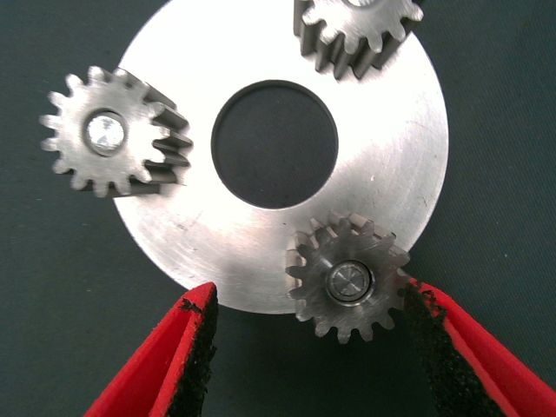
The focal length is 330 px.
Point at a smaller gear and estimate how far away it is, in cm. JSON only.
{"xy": [347, 277], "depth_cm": 9.8}
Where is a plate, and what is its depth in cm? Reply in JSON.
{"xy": [261, 52], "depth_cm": 12.6}
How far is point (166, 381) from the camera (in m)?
0.06
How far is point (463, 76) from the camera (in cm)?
13.4
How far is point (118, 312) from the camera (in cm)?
14.3
